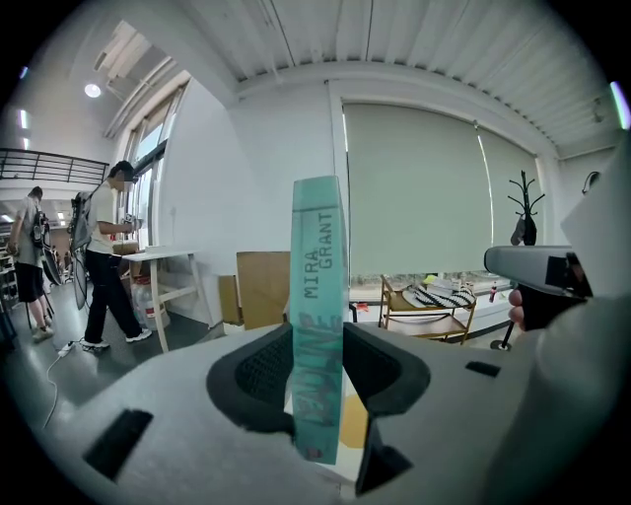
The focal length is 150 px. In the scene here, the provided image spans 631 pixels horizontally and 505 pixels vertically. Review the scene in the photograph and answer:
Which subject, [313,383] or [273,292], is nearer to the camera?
[313,383]

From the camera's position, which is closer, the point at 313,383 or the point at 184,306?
the point at 313,383

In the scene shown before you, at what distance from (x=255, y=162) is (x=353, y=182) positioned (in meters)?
0.905

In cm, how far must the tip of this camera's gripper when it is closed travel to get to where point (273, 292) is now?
121.1

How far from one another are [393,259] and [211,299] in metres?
1.773

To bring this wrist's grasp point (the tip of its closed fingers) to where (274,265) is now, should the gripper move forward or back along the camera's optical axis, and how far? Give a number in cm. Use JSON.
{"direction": "forward", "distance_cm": 110.1}

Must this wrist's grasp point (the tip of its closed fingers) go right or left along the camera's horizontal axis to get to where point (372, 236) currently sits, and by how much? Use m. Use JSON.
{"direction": "right", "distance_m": 0.500}

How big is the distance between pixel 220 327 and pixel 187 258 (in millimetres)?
844

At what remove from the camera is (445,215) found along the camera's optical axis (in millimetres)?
1157

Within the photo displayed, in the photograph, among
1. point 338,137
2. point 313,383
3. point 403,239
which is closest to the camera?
point 313,383

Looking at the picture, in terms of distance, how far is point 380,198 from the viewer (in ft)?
4.066

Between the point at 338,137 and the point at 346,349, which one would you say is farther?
the point at 338,137

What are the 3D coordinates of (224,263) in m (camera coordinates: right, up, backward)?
(-0.898, -0.114, -1.322)

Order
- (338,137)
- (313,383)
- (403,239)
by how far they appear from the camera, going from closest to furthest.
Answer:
(313,383) → (338,137) → (403,239)

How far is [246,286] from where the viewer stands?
124.6 centimetres

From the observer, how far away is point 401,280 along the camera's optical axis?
135.2 centimetres

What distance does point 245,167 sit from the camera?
1.188 m

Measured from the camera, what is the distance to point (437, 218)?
1.175 metres

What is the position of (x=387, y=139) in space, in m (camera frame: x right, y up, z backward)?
(0.694, 1.089, -1.150)

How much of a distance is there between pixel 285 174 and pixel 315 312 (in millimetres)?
1295

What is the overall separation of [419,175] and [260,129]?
1565 millimetres

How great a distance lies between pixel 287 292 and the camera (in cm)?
121.5

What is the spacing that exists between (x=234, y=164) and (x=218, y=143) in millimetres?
395

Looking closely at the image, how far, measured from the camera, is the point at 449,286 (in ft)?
2.547

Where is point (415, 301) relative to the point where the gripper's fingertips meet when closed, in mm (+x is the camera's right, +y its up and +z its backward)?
(675, -284, -773)

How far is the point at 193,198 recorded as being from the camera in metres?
1.302

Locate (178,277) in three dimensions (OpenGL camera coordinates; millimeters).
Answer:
(-1473, -274, -1255)
